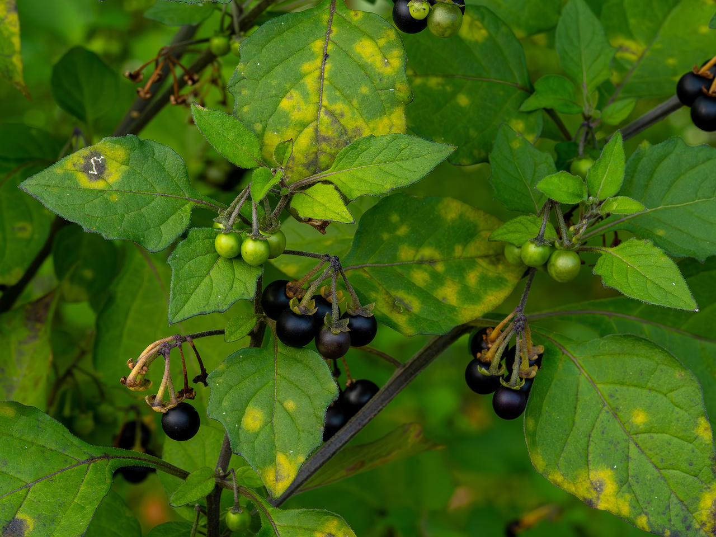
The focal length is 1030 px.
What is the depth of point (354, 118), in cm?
20.6
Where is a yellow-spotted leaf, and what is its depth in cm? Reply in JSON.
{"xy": [122, 191], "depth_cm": 19.5}
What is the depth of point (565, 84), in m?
0.256
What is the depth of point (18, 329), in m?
0.291
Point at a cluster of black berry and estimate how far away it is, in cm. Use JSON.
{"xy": [314, 323], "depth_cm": 20.2}
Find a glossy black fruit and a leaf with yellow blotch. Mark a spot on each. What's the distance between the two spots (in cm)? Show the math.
Glossy black fruit: pixel (296, 328), depth ≈ 19.9 cm
Leaf with yellow blotch: pixel (273, 407), depth ≈ 20.0 cm
Difference across the image ≈ 1.6 cm
Depth difference = 20.0 - 19.9 = 0.1 cm
Total distance = √(difference across the image² + depth difference²) = √(1.6² + 0.1²) = 1.6 cm
